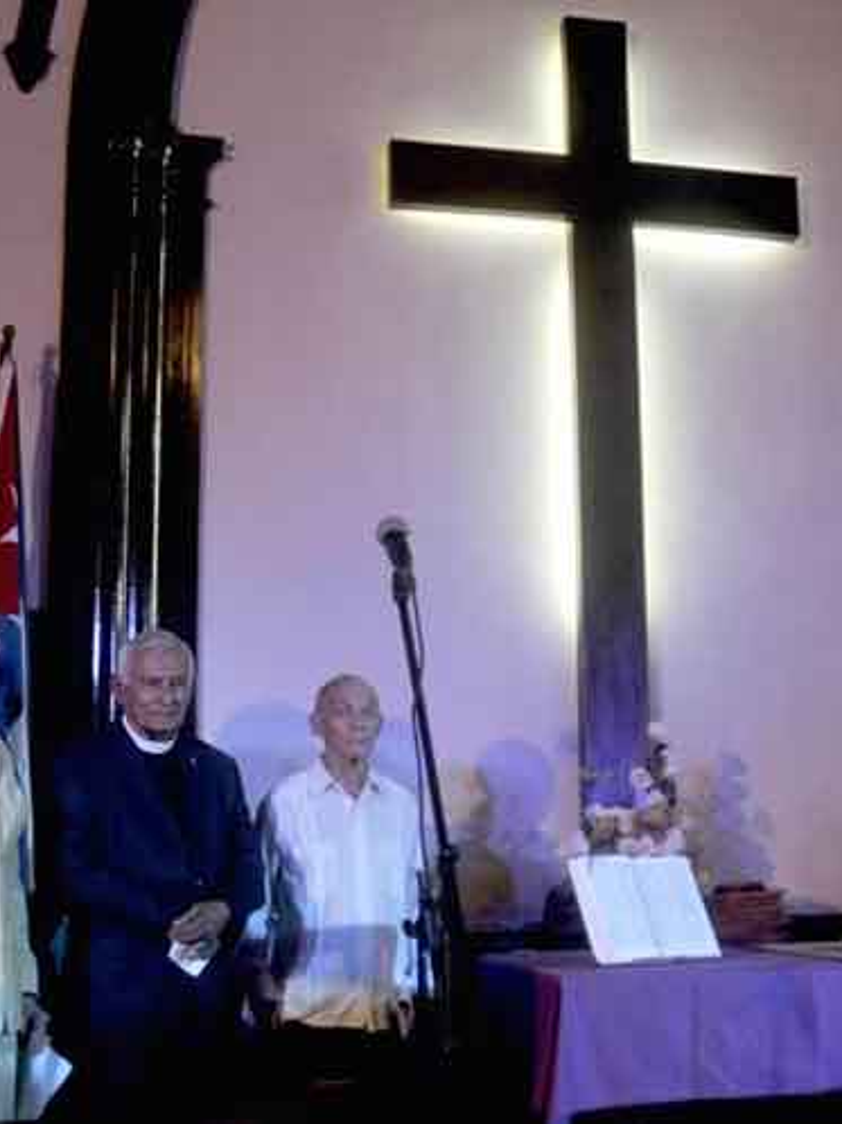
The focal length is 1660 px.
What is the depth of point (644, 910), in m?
3.60
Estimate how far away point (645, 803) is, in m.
4.06
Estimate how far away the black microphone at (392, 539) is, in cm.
364.5
